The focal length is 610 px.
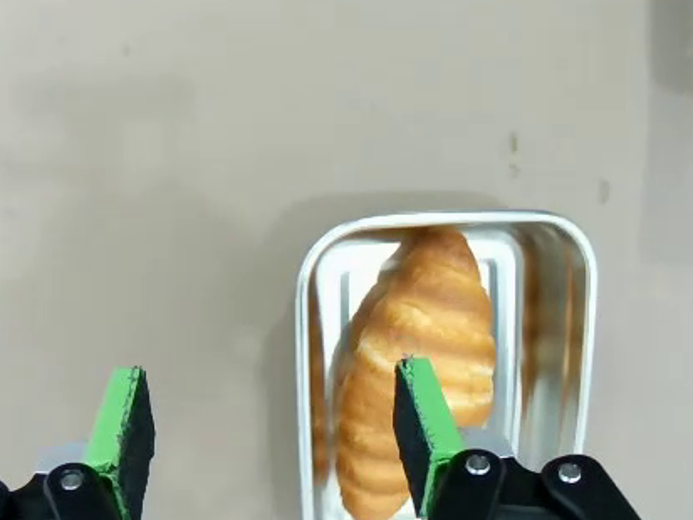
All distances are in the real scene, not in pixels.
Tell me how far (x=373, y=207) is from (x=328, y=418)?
0.106 meters

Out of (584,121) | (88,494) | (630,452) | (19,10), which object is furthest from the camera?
(630,452)

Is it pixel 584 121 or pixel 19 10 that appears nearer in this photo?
pixel 19 10

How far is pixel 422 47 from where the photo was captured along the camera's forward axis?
0.285 metres

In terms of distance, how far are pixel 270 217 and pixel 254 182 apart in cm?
1.8

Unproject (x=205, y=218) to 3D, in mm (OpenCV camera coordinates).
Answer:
(-66, -19, 280)

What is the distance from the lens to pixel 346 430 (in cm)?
26.1

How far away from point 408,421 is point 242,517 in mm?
207

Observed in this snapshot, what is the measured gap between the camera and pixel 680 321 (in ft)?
1.063

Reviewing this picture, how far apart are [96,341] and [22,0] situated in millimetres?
176

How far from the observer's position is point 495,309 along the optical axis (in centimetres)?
30.4

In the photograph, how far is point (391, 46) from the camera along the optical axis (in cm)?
28.3

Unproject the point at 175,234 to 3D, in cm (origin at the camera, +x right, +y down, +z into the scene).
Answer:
(-8.0, -1.2, 27.9)

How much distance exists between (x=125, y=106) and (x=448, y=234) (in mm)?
161

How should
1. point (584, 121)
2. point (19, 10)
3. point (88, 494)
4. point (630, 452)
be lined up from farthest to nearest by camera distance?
point (630, 452) > point (584, 121) > point (19, 10) > point (88, 494)

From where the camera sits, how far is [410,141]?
28.9 cm

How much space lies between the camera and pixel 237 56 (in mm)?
273

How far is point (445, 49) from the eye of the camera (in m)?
0.287

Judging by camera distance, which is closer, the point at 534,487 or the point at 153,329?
the point at 534,487

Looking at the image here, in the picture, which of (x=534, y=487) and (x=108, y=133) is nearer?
(x=534, y=487)

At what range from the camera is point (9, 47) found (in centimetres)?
25.6

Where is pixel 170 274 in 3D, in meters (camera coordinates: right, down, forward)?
(-0.083, 0.007, 0.281)

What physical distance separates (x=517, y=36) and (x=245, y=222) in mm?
168
